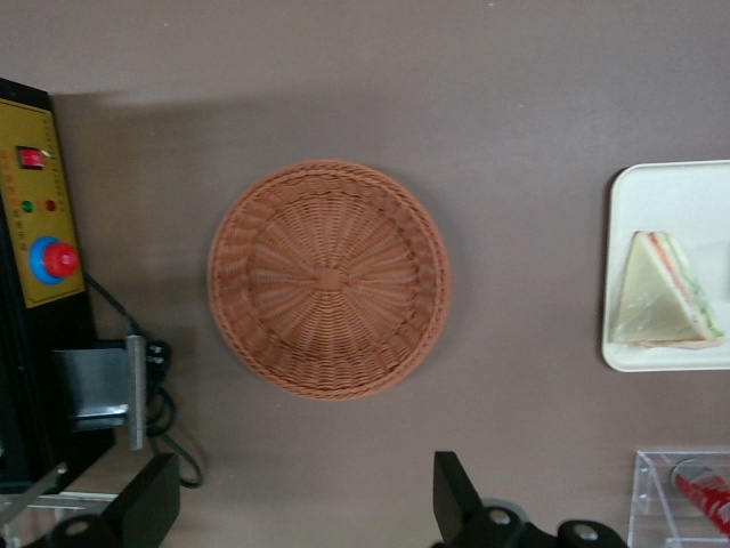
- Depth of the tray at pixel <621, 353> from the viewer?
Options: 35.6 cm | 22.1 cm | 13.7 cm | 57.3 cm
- 57.3 cm
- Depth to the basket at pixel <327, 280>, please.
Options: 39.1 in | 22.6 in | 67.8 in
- 22.6 in
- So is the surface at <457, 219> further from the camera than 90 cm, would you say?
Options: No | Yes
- No
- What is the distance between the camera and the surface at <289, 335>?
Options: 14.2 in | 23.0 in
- 23.0 in
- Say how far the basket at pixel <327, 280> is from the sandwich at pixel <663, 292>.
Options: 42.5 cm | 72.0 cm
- 42.5 cm
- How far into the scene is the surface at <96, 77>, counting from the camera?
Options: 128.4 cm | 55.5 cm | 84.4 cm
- 55.5 cm
